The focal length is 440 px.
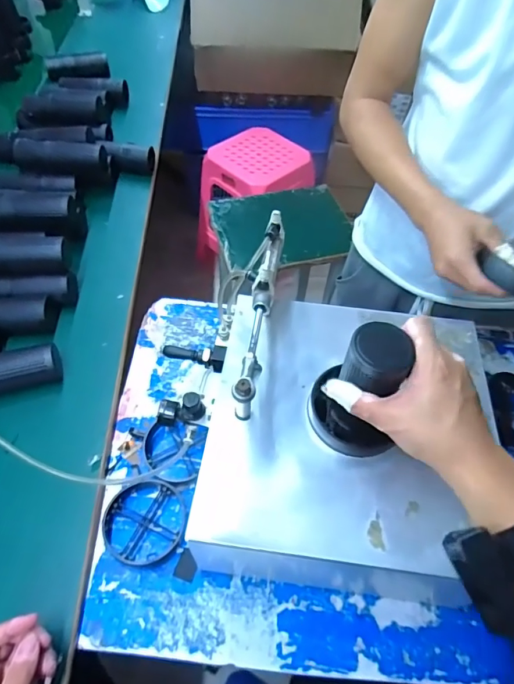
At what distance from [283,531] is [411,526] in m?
0.118

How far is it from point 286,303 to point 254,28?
1419 mm

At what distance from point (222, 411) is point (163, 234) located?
4.918 ft

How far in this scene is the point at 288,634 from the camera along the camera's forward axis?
1.604 ft

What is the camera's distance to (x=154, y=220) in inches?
72.23

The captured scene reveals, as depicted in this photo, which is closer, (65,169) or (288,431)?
(288,431)

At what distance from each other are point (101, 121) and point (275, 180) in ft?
2.110

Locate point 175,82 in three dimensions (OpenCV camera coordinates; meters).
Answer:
(-0.298, -0.949, 1.612)

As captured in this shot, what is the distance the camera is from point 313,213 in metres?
1.012

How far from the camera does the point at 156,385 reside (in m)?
0.676

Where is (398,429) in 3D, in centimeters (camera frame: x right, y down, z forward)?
(12.0, 7.4, 37.5)

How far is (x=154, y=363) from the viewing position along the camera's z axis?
0.697 meters

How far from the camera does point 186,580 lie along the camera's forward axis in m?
0.517

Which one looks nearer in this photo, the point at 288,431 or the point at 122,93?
the point at 288,431

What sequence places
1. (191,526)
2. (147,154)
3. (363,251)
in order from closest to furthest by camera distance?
1. (191,526)
2. (363,251)
3. (147,154)

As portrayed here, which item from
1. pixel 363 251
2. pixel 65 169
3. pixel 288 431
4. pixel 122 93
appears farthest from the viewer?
pixel 122 93

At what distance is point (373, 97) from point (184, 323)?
0.440 m

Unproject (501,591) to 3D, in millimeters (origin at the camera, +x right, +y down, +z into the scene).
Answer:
(175, 179, 316)

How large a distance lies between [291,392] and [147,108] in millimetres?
1011

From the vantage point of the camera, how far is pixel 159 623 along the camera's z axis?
491 mm

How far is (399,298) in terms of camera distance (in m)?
0.760

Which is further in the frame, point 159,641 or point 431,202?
point 431,202

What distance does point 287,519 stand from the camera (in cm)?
41.9
